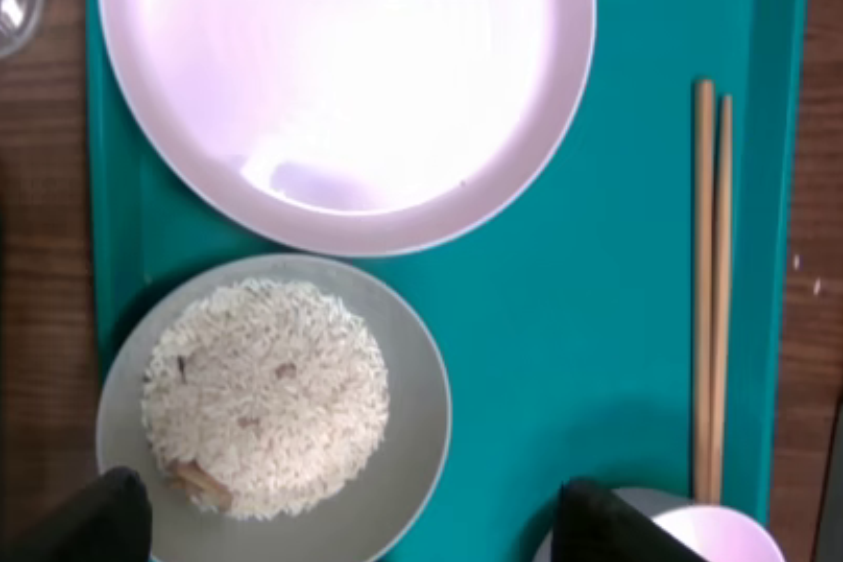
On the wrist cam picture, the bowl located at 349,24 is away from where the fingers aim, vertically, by 0.041 m up.
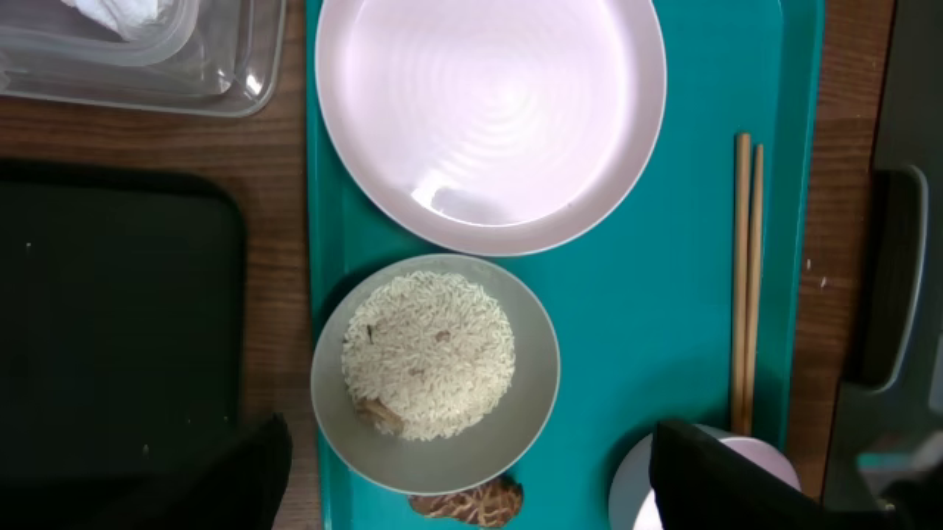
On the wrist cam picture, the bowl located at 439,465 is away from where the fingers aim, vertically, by 0.136 m down.
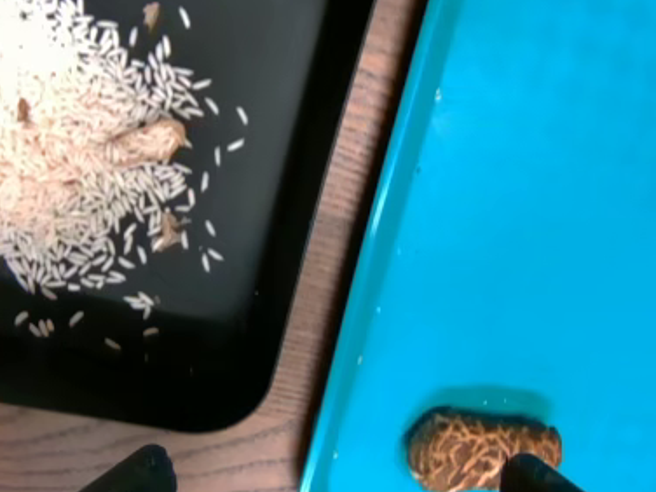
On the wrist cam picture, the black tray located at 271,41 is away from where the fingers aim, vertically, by 0.058 m up.
